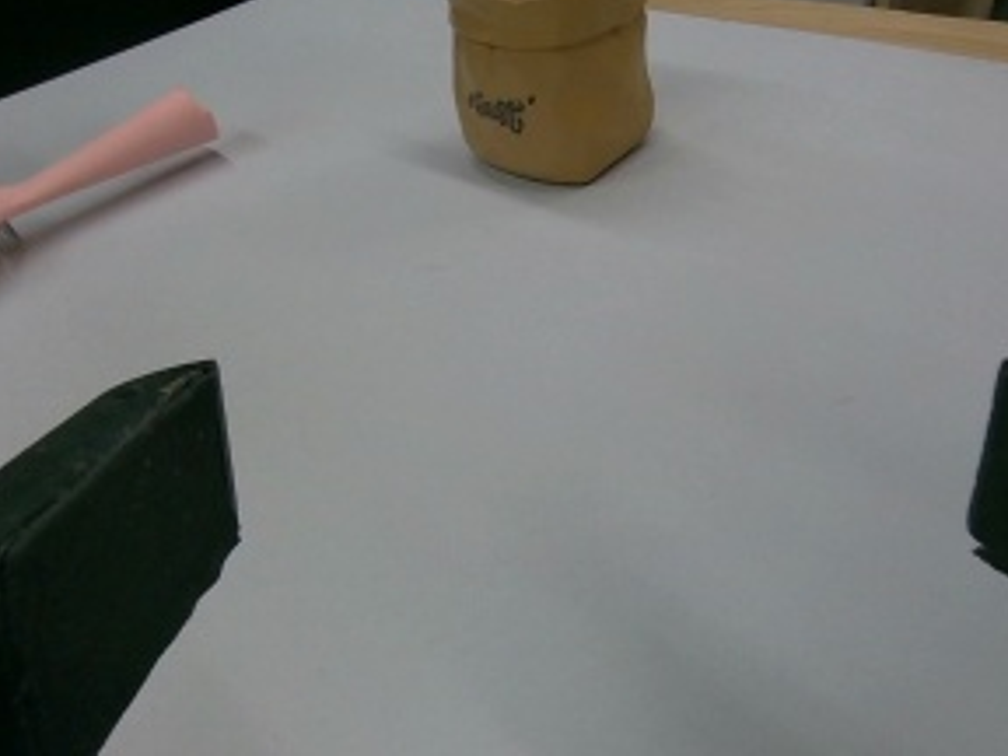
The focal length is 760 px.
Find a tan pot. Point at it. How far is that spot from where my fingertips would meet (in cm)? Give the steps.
Where the fingertips would meet: at (590, 379), depth ≈ 11.2 cm
Tan pot: at (551, 64), depth ≈ 27.9 cm
Ahead = object depth - fingertip depth = 27.9 - 11.2 = 16.7 cm
Right of the fingertips ≈ -0.1 cm
Down from the fingertips ≈ -10.6 cm
Total distance = √(ahead² + right² + down²) = √(16.7² + (-0.1)² + (-10.6)²) = 19.8 cm
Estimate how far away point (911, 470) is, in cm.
18.4
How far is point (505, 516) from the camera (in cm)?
19.4
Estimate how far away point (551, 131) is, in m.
0.295
